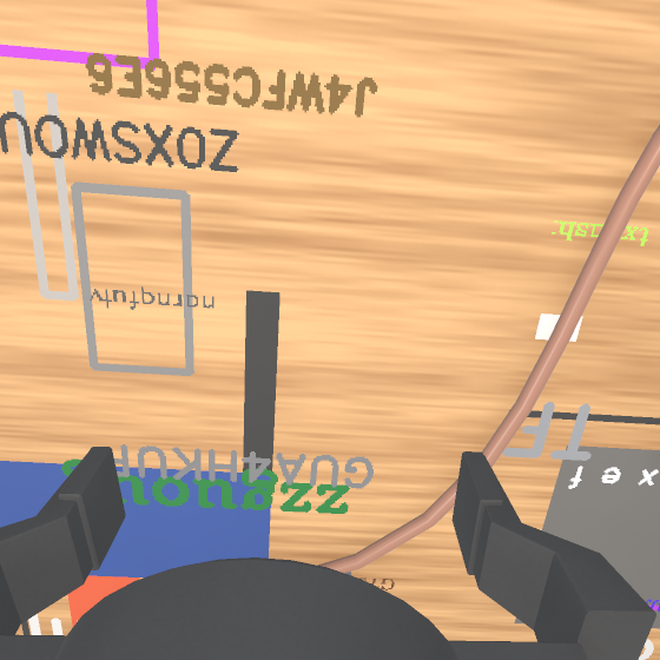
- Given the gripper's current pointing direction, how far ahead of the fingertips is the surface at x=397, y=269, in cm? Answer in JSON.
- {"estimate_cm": 6.1}
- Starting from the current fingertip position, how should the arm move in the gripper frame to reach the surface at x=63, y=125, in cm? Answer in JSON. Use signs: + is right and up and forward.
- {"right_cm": -7.5, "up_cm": 9.6, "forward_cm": 6.0}
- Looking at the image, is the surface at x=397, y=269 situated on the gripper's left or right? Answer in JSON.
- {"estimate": "right"}
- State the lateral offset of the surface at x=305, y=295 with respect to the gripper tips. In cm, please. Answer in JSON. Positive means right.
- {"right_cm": 0.3}
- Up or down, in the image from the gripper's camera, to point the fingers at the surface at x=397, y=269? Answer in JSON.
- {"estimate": "up"}
